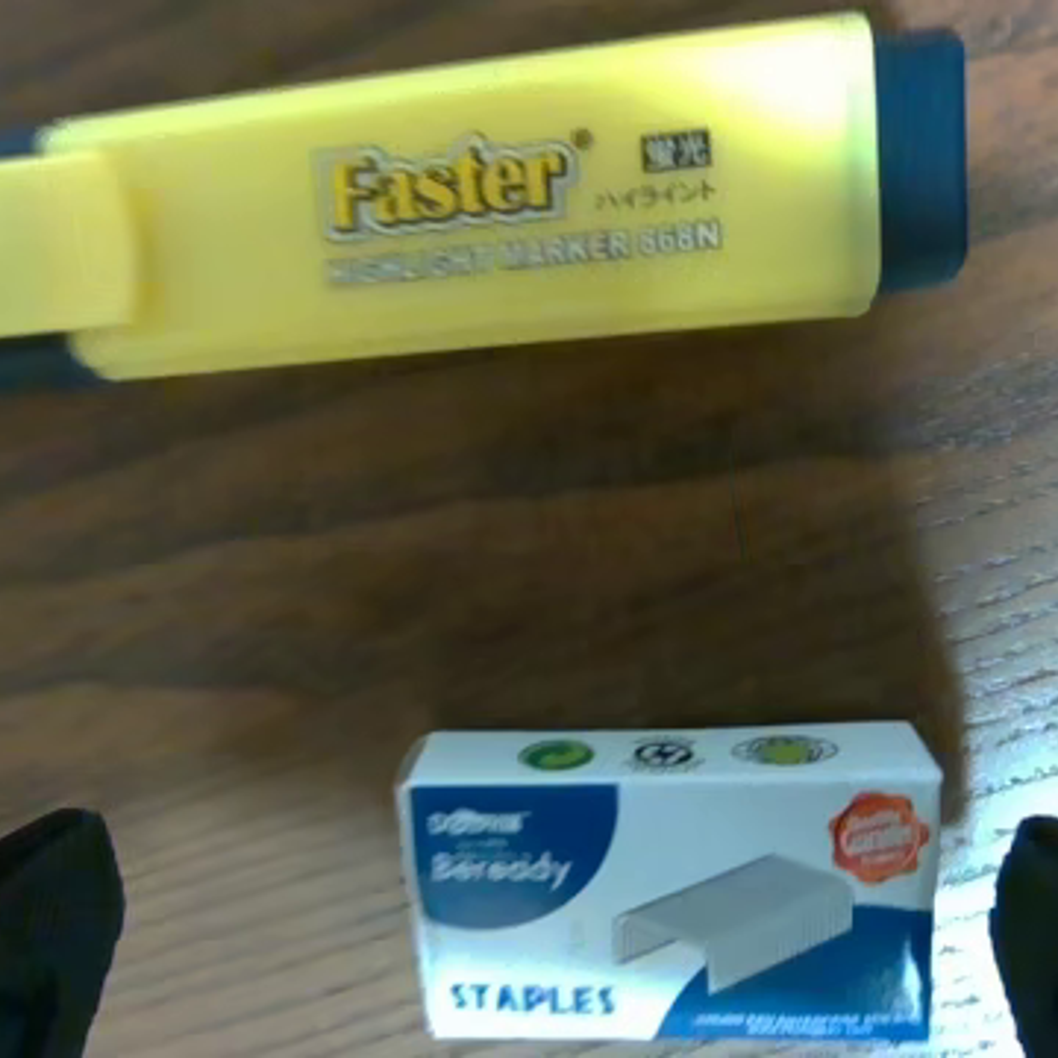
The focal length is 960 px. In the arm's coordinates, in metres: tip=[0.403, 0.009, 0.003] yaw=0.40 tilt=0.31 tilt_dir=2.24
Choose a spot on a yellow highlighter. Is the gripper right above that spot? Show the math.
Yellow highlighter: pixel (695, 177)
Where the gripper would land: (538, 868)
Gap right in the image ≈ 0.013 m
Gap up in the image ≈ 0.066 m
Image right, in the arm's axes = (cos(yaw), sin(yaw)) = (cos(0.40), sin(0.40)) = (0.921, 0.389)
Image up, in the arm's axes = (-sin(yaw), cos(yaw)) = (-0.389, 0.921)
Move = gap right × image right + gap up × image up = 0.013 × (0.921, 0.389) + 0.066 × (-0.389, 0.921) = (-0.014, 0.066) m
New position = tip + move = (0.403, 0.009) + (-0.014, 0.066) = (0.389, 0.075) m
Distance to move = √((-0.014)² + 0.066²) = 0.067 m
Lined up (within 0.02 m)? 0.067 ≥ 0.02, so no
